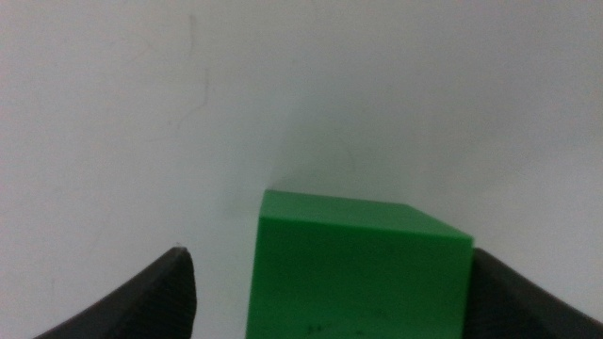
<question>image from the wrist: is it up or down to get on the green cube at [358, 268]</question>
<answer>up</answer>
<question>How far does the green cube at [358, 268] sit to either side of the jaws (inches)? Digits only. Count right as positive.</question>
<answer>+0.3</answer>
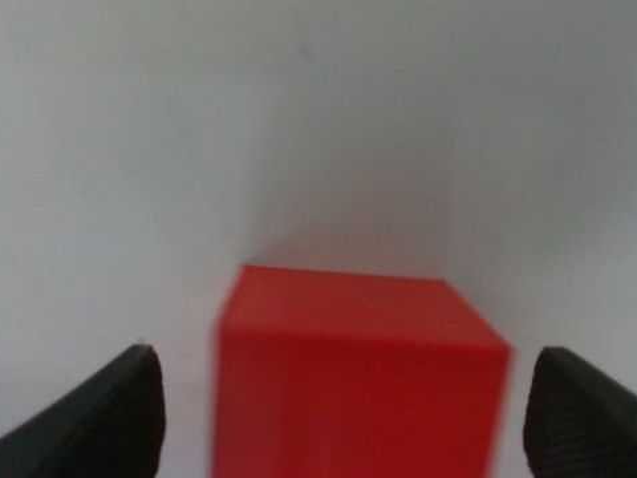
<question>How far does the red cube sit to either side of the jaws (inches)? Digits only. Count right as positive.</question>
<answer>+0.1</answer>
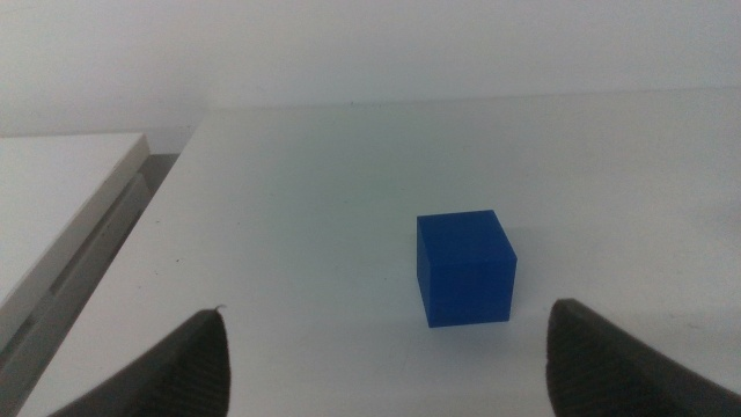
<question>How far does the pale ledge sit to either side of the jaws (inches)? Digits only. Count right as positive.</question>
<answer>-10.2</answer>
